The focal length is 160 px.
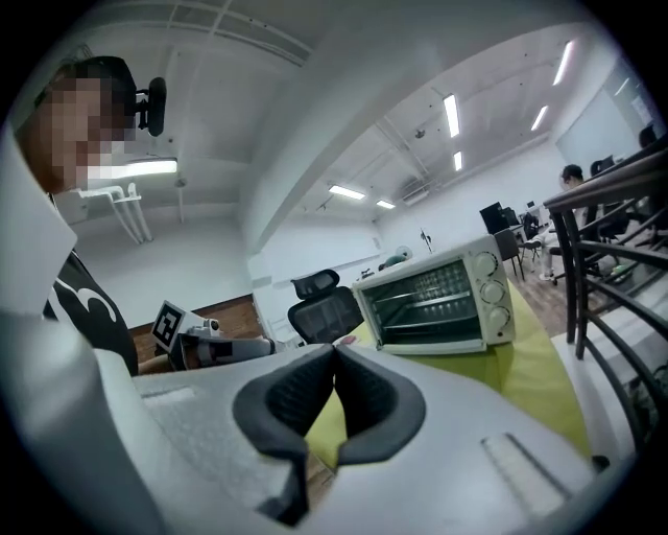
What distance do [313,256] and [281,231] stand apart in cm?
99.3

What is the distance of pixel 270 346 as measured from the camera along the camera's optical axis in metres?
0.20

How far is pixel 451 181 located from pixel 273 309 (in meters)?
6.53

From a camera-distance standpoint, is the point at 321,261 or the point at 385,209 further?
the point at 385,209

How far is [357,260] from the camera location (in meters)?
4.98

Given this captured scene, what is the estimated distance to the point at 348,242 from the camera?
4916 millimetres

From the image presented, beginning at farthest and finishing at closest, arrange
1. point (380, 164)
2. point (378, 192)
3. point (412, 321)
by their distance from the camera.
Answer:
point (378, 192)
point (380, 164)
point (412, 321)

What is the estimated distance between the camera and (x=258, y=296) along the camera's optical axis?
2.74 meters

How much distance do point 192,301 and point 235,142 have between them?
2566 mm

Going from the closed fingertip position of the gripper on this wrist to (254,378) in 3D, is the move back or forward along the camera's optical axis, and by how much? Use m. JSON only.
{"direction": "back", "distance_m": 0.051}

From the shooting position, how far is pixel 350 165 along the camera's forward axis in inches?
127.79

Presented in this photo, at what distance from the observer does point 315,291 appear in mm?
1009

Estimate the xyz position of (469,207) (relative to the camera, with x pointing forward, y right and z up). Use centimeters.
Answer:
(414.7, 448.2, 196.0)

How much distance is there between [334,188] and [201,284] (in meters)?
3.12

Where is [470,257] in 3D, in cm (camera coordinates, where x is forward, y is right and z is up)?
(27.3, 28.6, 1.8)

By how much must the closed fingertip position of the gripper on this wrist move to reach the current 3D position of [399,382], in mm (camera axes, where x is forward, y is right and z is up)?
(-49, 35, 1)

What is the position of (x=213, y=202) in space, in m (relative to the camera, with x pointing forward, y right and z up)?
(2.319, -2.216, 1.158)

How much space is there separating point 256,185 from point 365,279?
2.45 meters

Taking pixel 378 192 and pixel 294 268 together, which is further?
pixel 378 192

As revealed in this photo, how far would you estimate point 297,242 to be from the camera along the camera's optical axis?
3696 mm

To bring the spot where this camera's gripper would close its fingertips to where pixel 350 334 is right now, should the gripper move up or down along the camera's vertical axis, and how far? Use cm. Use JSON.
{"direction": "down", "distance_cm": 32.6}

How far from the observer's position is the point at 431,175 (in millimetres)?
4585

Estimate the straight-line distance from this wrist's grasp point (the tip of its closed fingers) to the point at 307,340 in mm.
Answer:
777

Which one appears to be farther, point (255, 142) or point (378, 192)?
point (378, 192)

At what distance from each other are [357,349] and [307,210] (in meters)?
4.43

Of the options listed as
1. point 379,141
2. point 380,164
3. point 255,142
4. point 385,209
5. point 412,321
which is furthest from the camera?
point 385,209

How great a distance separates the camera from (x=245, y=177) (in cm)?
228.6
